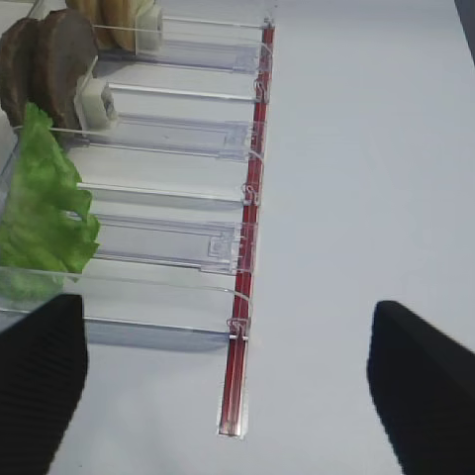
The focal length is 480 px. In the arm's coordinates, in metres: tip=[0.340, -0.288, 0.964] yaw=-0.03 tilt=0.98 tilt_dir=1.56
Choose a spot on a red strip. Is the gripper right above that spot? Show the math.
Red strip: pixel (236, 365)
Spot straight below the gripper: (236, 446)
Gap right in the image ≈ 0.001 m
Gap up in the image ≈ 0.044 m
Image right, in the arm's axes = (cos(yaw), sin(yaw)) = (cos(-0.03), sin(-0.03)) = (1.000, -0.030)
Image up, in the arm's axes = (-sin(yaw), cos(yaw)) = (0.030, 1.000)
Move = gap right * image right + gap up * image up = 0.001 * (1.000, -0.030) + 0.044 * (0.030, 1.000) = (0.002, 0.044) m
Goal = tip + move = (0.340, -0.288) + (0.002, 0.044) = (0.342, -0.244) m
Distance to move = sqrt(0.002^2 + 0.044^2) = 0.044 m
Lined up (within 0.02 m)? 0.044 >= 0.02, so no
